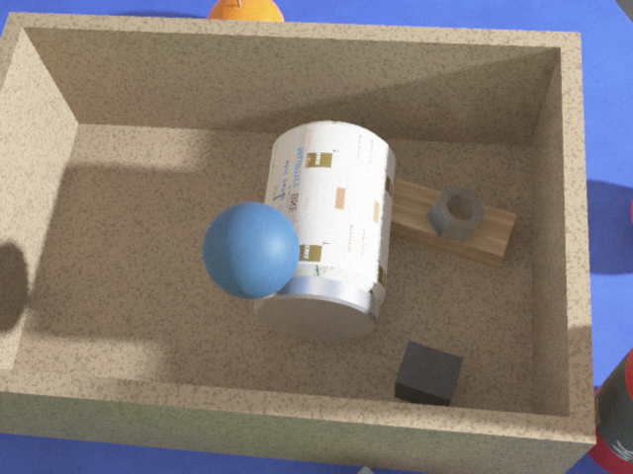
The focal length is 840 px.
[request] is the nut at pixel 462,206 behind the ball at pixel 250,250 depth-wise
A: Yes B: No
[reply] A
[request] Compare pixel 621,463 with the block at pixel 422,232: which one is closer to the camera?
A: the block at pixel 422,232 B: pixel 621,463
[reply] B
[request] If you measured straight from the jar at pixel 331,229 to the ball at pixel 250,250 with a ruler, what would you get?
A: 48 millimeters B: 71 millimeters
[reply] B
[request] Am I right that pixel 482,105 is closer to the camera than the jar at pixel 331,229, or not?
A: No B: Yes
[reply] A
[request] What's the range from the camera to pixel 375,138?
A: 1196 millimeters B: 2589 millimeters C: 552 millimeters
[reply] C
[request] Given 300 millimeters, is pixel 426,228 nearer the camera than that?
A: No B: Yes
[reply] A
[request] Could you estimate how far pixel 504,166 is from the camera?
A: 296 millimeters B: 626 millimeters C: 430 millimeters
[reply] B
